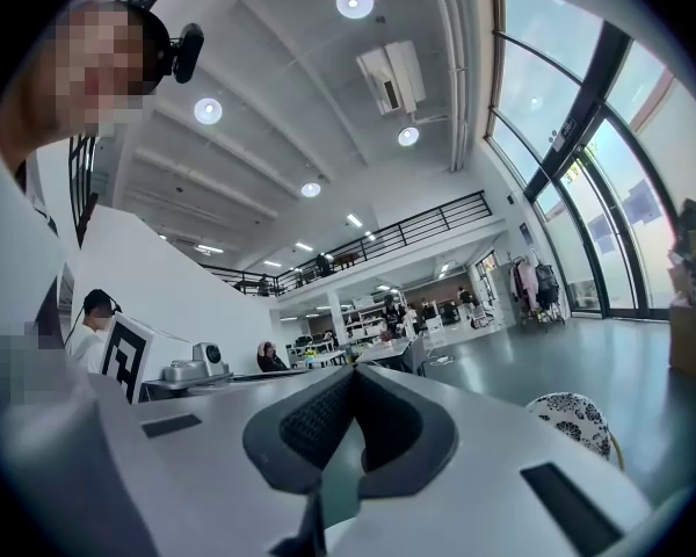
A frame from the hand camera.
the camera and the spot at column 294, row 202 less than 4m apart? Answer yes or no.
Answer: No
Which sits further from the lens, the spot at column 246, row 357 or the spot at column 362, row 139?
Answer: The spot at column 362, row 139
how far is it the spot at column 407, row 170 to the spot at column 278, row 330
Answer: 7.59m
What depth does the camera see the spot at column 481, row 212 at?
Answer: 3.90m
What distance is the spot at column 278, row 330 from the camera at?
Answer: 6.90m
Is it more than 8.1m from the camera to the spot at column 407, row 170? Answer yes or no.
Answer: No
camera to the spot at column 229, row 355 distance pls
Answer: 2.74m
